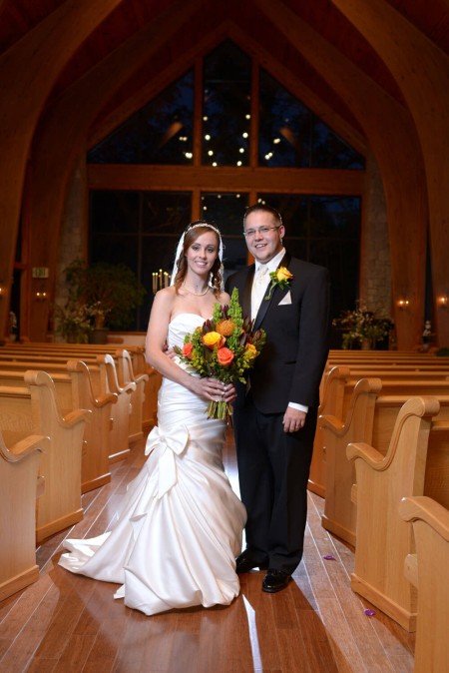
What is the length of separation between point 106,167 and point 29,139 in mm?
4507

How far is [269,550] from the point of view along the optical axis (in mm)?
3342

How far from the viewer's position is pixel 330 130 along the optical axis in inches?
581

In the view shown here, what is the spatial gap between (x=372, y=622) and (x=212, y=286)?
1653mm

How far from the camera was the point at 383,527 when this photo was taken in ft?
9.95

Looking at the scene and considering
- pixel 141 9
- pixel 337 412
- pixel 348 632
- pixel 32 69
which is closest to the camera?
pixel 348 632

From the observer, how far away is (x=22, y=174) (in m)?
10.2

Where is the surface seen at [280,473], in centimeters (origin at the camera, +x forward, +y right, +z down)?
(328, 26, 63)

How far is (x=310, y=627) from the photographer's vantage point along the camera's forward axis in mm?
2838

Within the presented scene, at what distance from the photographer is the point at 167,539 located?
3.01 meters

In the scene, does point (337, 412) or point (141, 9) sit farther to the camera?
point (141, 9)

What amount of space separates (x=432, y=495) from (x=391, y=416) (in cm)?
104

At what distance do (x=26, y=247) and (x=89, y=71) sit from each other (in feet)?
11.1

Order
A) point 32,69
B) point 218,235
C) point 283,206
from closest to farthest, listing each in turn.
point 218,235
point 32,69
point 283,206

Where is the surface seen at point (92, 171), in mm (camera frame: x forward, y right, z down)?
(14625, -2693, -3364)

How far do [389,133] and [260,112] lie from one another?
3.19 metres

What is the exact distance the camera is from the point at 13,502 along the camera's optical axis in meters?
3.10

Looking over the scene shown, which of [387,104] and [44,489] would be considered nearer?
[44,489]

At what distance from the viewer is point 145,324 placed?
47.4ft

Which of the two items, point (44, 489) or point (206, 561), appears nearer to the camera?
point (206, 561)

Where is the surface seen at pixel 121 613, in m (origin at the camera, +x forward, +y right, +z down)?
(2.91, -0.42, 1.12)

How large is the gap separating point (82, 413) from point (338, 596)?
6.22 ft

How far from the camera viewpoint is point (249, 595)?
3.14 m
